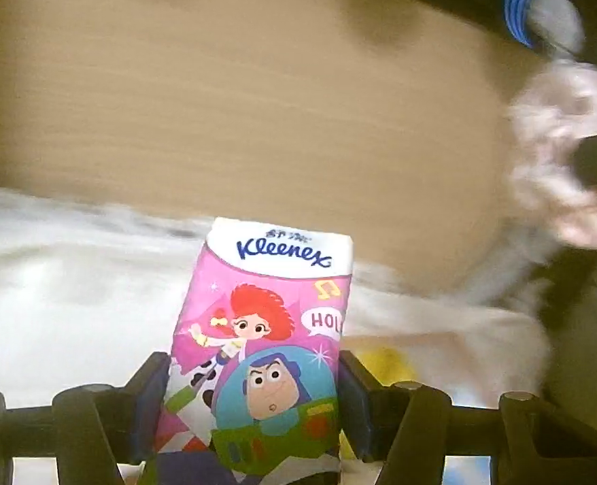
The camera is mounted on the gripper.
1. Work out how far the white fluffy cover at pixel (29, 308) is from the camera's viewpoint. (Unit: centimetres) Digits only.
27.2
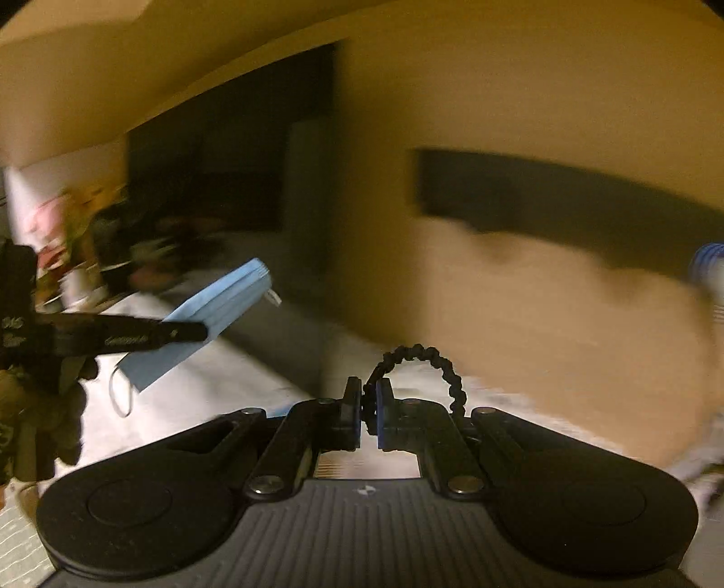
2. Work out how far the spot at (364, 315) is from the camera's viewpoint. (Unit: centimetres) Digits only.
51.5
